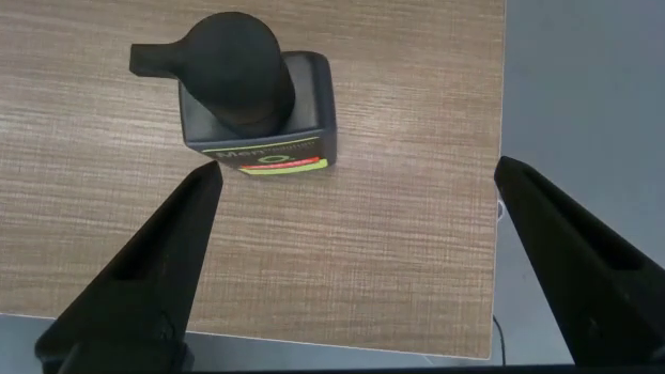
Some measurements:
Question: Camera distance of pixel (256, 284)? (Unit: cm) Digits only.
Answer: 23.2

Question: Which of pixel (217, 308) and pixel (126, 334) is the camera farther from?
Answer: pixel (217, 308)

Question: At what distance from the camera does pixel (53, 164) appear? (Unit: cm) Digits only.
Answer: 24.0

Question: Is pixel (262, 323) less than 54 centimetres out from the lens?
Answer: yes

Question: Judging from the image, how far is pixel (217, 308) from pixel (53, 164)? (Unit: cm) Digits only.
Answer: 15.3

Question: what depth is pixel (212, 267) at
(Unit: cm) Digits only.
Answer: 23.3

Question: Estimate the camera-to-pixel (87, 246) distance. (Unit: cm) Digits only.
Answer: 23.4

